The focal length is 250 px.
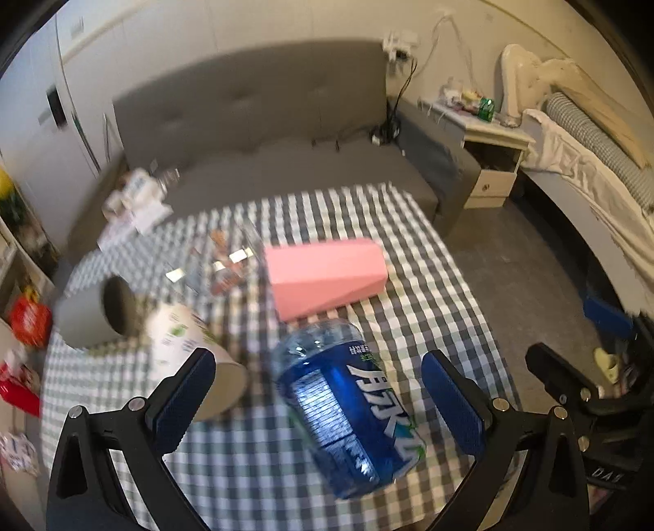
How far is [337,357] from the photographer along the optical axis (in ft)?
0.452

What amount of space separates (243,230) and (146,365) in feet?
0.652

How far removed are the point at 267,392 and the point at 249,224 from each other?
0.209 metres

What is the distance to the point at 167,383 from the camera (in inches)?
2.93

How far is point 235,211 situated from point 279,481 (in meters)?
0.323

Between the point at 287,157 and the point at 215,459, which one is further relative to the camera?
the point at 287,157

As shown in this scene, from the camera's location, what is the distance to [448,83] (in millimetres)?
779

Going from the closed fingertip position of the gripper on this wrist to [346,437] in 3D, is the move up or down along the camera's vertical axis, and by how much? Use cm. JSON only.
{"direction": "down", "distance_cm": 4.3}

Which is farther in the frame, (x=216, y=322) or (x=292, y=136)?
(x=292, y=136)

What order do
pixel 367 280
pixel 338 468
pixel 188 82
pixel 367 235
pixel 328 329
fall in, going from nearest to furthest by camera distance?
pixel 338 468 < pixel 328 329 < pixel 367 280 < pixel 367 235 < pixel 188 82

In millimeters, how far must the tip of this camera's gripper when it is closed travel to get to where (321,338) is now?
17

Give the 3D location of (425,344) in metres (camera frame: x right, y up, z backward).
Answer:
(0.096, -0.058, -0.206)

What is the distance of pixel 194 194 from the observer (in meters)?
0.741

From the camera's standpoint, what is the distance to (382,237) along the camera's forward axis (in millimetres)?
286

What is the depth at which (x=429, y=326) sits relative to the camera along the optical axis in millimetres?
216

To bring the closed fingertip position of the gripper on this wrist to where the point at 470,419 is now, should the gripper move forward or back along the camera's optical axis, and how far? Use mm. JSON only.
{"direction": "back", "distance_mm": 67}

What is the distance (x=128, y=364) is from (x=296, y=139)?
958 mm

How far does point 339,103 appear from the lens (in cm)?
81.0

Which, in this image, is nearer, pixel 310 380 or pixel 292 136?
pixel 310 380

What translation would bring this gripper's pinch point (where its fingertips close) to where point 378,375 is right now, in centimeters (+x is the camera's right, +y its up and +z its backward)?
(3.6, -2.2, -0.8)

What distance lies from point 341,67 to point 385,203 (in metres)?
0.806

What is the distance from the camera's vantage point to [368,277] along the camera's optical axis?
7.95 inches

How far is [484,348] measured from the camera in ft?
0.642

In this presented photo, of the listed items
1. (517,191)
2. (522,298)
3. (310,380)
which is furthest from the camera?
(517,191)

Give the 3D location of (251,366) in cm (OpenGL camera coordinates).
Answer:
(-5.8, -7.5, -20.5)

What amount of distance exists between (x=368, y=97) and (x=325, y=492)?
112.2 centimetres

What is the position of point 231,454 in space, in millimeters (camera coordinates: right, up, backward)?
(-69, -139, -158)
